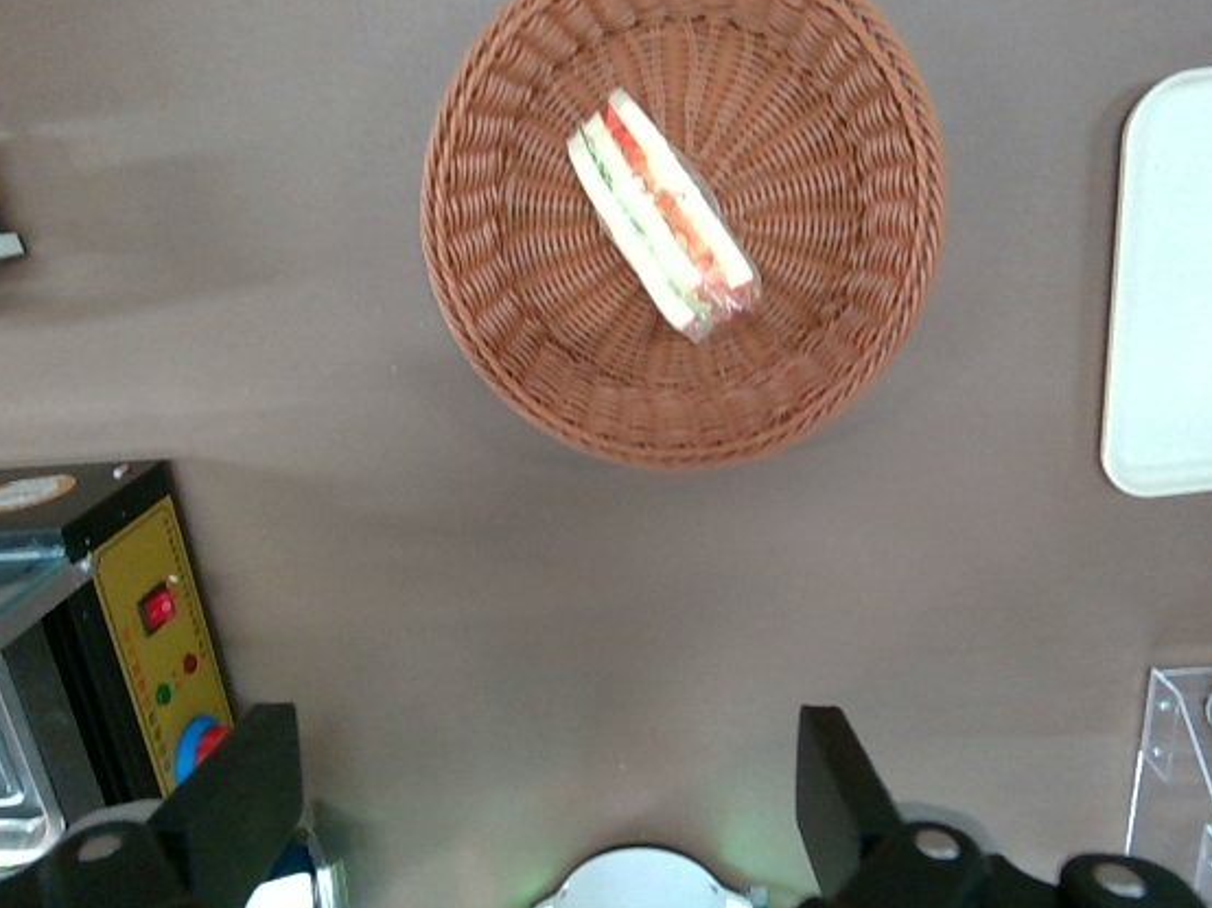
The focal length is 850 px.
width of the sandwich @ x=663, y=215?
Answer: 5.1 cm or so.
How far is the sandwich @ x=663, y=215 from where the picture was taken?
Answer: It's about 43.4 cm away.
